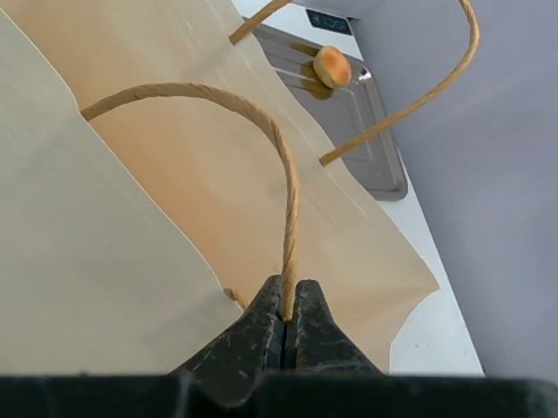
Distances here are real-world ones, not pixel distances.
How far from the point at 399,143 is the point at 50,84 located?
811 millimetres

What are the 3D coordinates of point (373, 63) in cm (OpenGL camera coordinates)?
(17.4, 26.6, -95.0)

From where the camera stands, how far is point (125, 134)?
306mm

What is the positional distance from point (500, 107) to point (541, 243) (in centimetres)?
22.3

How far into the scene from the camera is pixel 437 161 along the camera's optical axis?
879 millimetres

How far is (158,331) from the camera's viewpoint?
205 mm

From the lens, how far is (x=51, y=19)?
0.924 ft

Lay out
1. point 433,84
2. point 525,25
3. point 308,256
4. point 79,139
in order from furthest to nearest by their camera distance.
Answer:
1. point 433,84
2. point 525,25
3. point 308,256
4. point 79,139

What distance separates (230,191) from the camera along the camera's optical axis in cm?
29.0

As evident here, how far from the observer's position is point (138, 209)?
0.185 m

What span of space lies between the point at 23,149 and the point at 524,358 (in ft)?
2.733

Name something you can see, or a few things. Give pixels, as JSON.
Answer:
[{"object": "brown cord handle", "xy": [291, 197]}]

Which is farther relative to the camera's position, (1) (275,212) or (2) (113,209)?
(1) (275,212)

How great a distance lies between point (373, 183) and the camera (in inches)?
31.60

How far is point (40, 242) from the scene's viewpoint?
0.208 meters

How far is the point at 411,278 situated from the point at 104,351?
0.489ft

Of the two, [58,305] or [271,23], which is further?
[271,23]

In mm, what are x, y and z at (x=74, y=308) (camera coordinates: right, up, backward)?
(-86, -42, -221)
